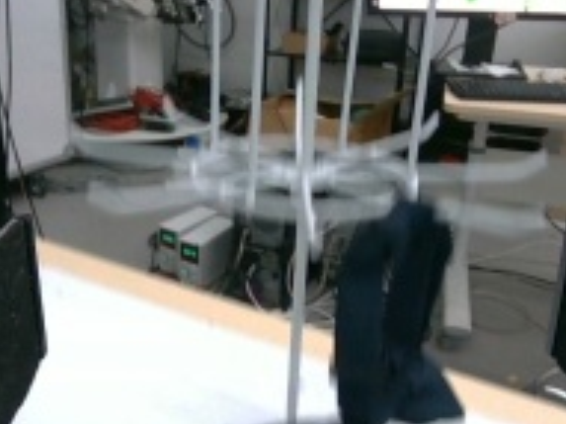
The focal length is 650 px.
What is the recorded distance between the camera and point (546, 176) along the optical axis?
72.24 inches

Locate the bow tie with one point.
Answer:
(380, 360)

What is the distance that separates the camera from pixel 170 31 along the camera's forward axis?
136.62 inches

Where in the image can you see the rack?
(297, 182)

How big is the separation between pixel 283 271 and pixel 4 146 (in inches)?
31.25

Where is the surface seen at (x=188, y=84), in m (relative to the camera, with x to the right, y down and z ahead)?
(-0.507, -0.674, 3.391)

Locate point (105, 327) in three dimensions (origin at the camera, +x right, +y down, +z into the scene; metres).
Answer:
(-0.150, 0.097, 0.530)

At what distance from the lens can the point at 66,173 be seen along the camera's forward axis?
9.321 feet

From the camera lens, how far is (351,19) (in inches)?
125.13

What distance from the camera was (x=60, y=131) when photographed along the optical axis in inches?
105.36

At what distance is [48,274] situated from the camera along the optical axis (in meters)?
0.607

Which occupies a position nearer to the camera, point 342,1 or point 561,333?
point 561,333

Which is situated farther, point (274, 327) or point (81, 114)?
point (81, 114)

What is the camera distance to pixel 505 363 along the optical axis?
5.551 ft

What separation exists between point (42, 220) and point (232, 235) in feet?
2.733

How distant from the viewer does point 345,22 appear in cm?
334.3

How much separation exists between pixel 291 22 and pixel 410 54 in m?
0.704

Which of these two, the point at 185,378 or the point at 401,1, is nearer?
the point at 185,378

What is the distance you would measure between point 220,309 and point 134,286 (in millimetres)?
92
